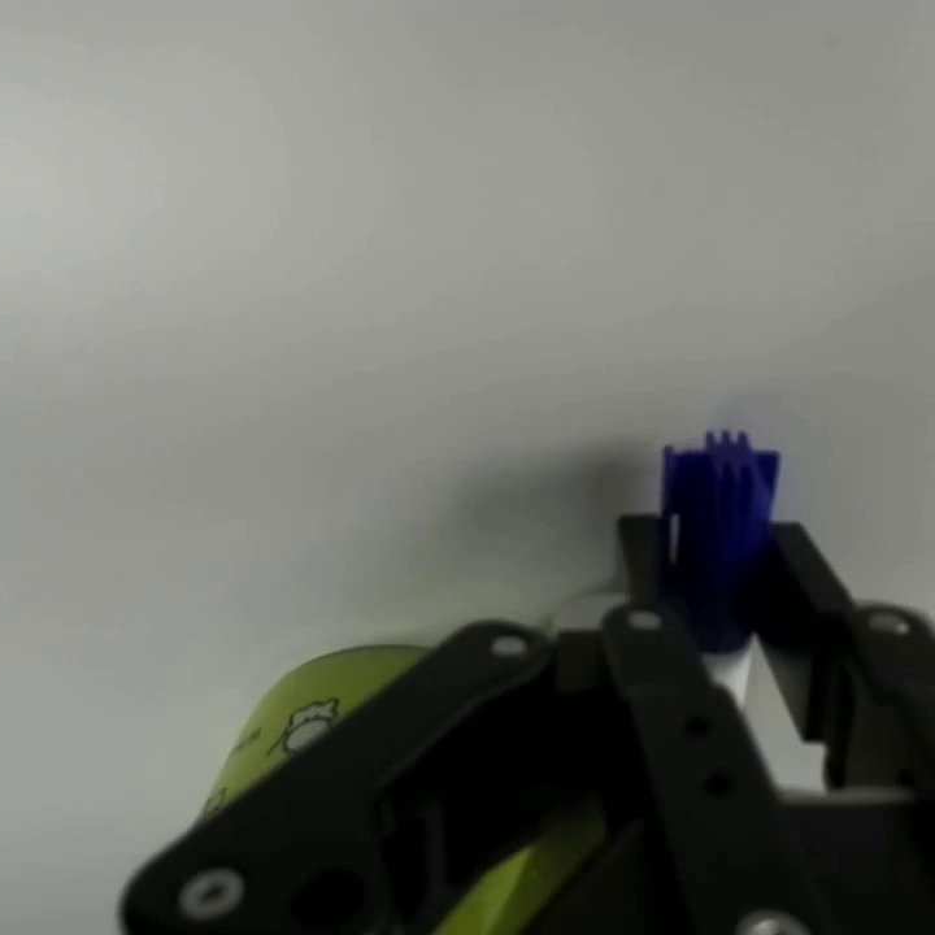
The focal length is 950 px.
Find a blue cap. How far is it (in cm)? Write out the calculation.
Pixel: (716, 478)
Edge pixels: (713, 651), (722, 433)
Span in the image = sqrt((722 - 713)**2 + (651 - 433)**2) = 218 px
Physical span ~ 3.8 cm
Distance = focal length * physical span / span in the image = 950 * 3.8 / 218 = 16.6 cm
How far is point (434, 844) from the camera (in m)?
0.104
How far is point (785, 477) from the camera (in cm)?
17.8
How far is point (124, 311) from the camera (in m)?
0.171
